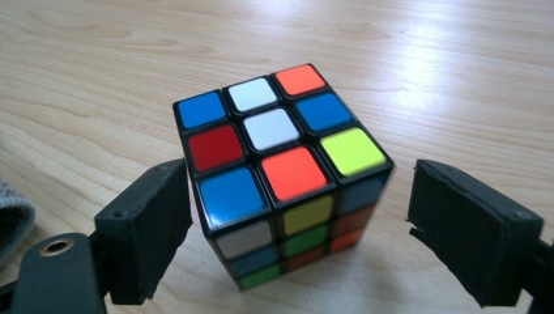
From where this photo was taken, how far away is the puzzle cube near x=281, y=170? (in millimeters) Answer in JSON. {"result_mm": 72}
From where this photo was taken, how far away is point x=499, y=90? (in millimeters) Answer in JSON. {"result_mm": 179}
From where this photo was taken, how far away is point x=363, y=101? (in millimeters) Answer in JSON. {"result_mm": 180}
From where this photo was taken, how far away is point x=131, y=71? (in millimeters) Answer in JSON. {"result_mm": 216}
